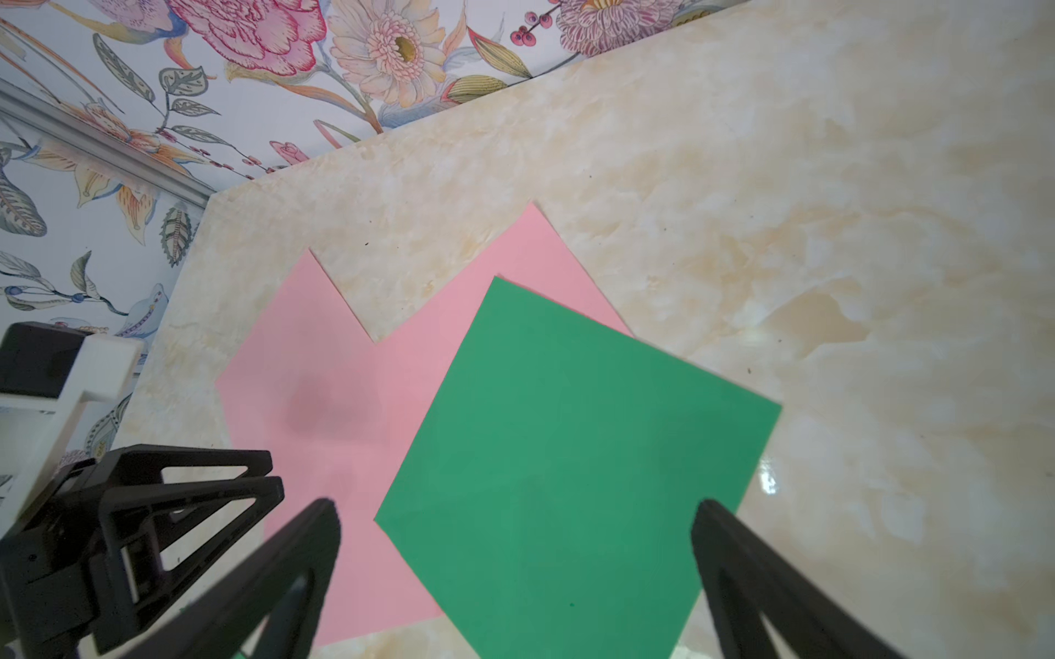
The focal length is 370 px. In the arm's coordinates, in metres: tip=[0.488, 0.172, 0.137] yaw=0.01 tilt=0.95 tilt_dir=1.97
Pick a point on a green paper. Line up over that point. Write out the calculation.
Green paper: at (577, 440)
Where the gripper would land: (626, 504)
Error right in the image: about -0.025 m
Error up in the image: about 0.030 m
Image right, in the arm's axes = (cos(yaw), sin(yaw)) = (cos(0.01), sin(0.01)) = (1.000, 0.010)
Image up, in the arm's axes = (-sin(yaw), cos(yaw)) = (-0.010, 1.000)
Move = error right * image right + error up * image up = -0.025 * (1.000, 0.010) + 0.030 * (-0.010, 1.000) = (-0.025, 0.030) m
New position = tip + move = (0.488, 0.172) + (-0.025, 0.030) = (0.463, 0.202) m
Length of the move = sqrt((-0.025)^2 + 0.030^2) = 0.039 m
Lined up before moving (within 0.02 m)? 0.039 >= 0.02, so no
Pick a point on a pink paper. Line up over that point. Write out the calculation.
Pink paper: at (324, 396)
Where the gripper would land: (626, 504)
Error right in the image: about -0.263 m
Error up in the image: about 0.074 m
Image right, in the arm's axes = (cos(yaw), sin(yaw)) = (cos(0.01), sin(0.01)) = (1.000, 0.010)
Image up, in the arm's axes = (-sin(yaw), cos(yaw)) = (-0.010, 1.000)
Move = error right * image right + error up * image up = -0.263 * (1.000, 0.010) + 0.074 * (-0.010, 1.000) = (-0.264, 0.071) m
New position = tip + move = (0.488, 0.172) + (-0.264, 0.071) = (0.224, 0.243) m
Length of the move = sqrt((-0.264)^2 + 0.071^2) = 0.273 m
Lined up before moving (within 0.02 m)? 0.273 >= 0.02, so no
